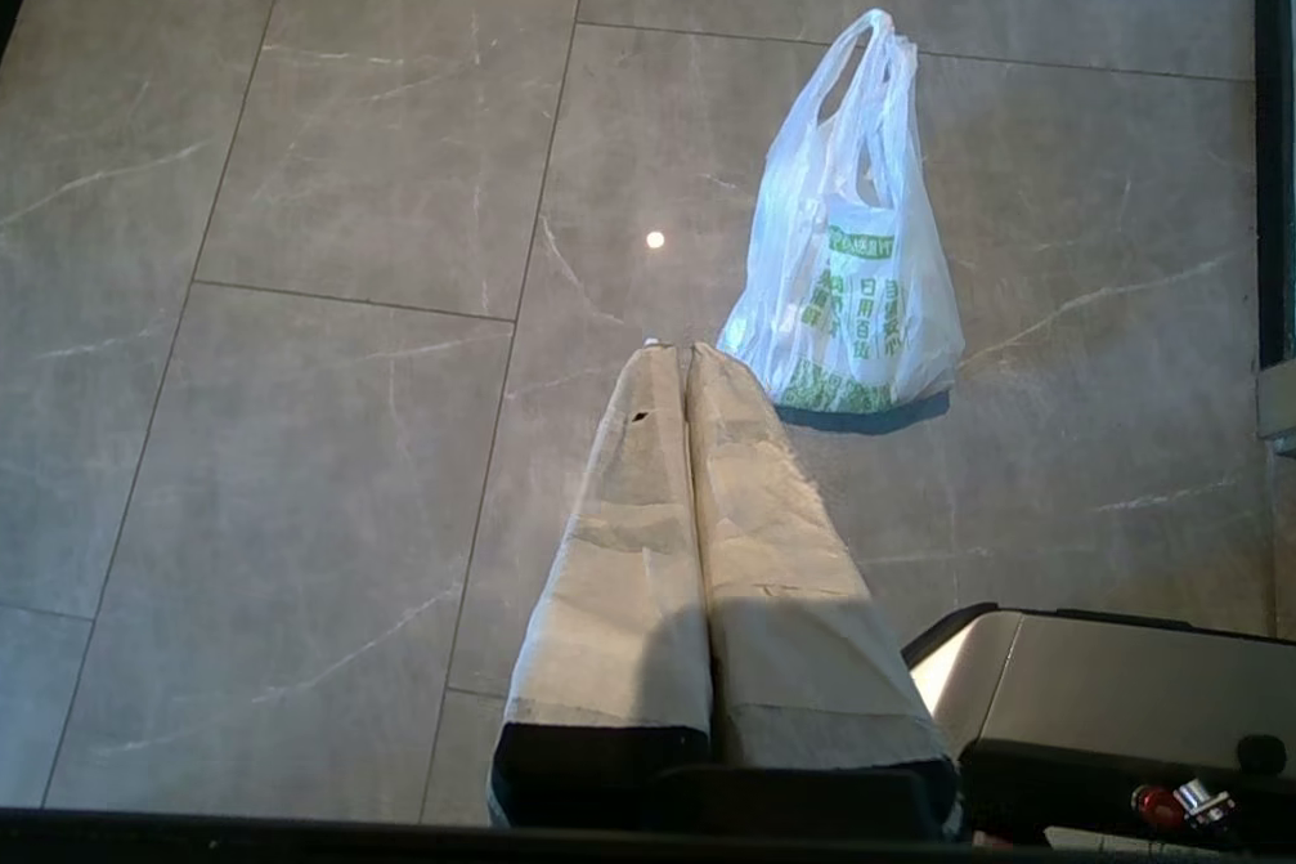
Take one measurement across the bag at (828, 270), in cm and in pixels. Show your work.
Physical size ≈ 31.9 cm
Endpoints: (800, 96), (852, 412)
Apparent size = √((852 − 800)² + (412 − 96)²) = 320 px
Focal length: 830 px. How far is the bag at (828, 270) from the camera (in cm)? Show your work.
Distance = focal length × physical size / apparent size = 830 × 31.9 / 320 = 82.7 cm
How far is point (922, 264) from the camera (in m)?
0.73
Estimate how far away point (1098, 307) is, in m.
0.92
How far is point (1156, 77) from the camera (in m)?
0.97
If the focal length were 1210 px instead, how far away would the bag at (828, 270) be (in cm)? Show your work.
Distance = focal length × physical size / apparent size = 1210 × 31.9 / 320 = 120.6 cm
